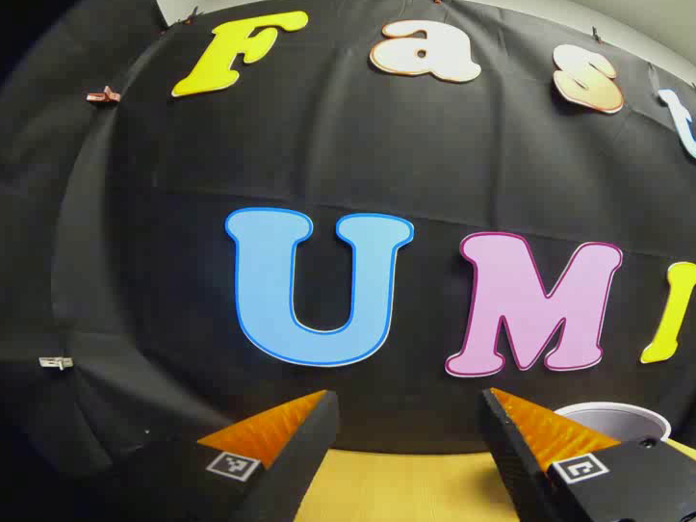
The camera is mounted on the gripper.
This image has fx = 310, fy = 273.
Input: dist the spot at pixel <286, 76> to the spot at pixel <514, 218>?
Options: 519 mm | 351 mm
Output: 519 mm
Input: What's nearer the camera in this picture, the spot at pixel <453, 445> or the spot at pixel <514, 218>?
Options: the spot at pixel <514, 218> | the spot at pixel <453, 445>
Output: the spot at pixel <514, 218>
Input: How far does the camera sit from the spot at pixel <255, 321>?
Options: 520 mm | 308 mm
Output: 520 mm
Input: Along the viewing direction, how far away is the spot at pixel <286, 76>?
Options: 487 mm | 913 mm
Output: 487 mm
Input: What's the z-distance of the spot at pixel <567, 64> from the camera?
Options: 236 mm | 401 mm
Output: 401 mm
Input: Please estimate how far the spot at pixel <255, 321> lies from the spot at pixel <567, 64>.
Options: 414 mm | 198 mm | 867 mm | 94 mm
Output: 867 mm
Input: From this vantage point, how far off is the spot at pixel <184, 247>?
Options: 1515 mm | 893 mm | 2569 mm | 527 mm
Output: 527 mm
